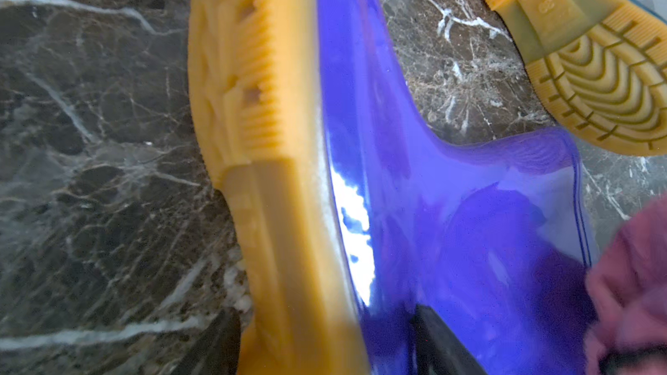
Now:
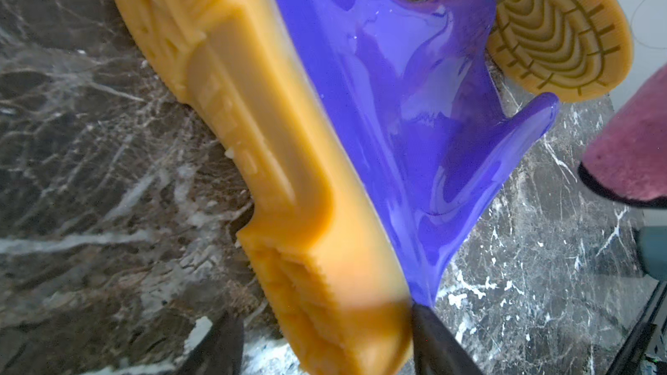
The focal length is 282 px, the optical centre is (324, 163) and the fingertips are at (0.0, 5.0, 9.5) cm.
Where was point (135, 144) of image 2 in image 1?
[190, 230]
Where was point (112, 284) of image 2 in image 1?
[164, 374]
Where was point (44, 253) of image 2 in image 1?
[107, 343]
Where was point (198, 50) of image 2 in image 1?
[239, 168]
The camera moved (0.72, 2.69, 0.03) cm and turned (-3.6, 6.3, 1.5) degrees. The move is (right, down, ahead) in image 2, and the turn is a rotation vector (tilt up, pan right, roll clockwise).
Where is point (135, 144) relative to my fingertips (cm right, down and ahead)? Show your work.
Match in image 1: (190, 230)
Lens distortion: small
Without the rotation = (190, 230) rotated by (3.6, -6.3, -1.5) degrees = (154, 219)
Disparity in y = 219 - 144 = 75 px
Pixels from centre = 219 - 163 = 56 px
Depth = (focal length * move down - pixels from centre * move ahead) / disparity = (282 * 2.69 - 56 * 0.03) / 75 = (758.58 - 1.68) / 75 = 756.9 / 75 = 10.1 cm
Right of the camera = (x - centre x) * depth / focal length = (135 - 324) * 10.1 / 282 = -6.8 cm
Down from the camera = (y - centre y) * depth / focal length = (144 - 163) * 10.1 / 282 = -0.7 cm
From the fingertips = (right, down, depth) - fingertips = (-6.8, -0.7, 10.1) - (0.0, 5.0, 9.5) = (-6.8, -5.7, 0.6) cm
If I closed now, would that point be between the fingertips? no
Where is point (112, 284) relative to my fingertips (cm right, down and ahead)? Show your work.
Match in image 1: (164, 374)
Lens distortion: small
Without the rotation = (164, 374) rotated by (3.6, -6.3, -1.5) degrees = (135, 365)
Disparity in y = 365 - 284 = 81 px
Pixels from centre = 365 - 163 = 202 px
Depth = (focal length * move down - pixels from centre * move ahead) / disparity = (282 * 2.69 - 202 * 0.03) / 81 = (758.58 - 6.06) / 81 = 752.52 / 81 = 9.3 cm
Right of the camera ~ -7.0 cm
Down from the camera ~ 3.8 cm
From the fingertips = (right, down, depth) - fingertips = (-7.0, 3.8, 9.3) - (0.0, 5.0, 9.5) = (-7.0, -1.2, -0.2) cm
If I closed now, would that point be between the fingertips? no
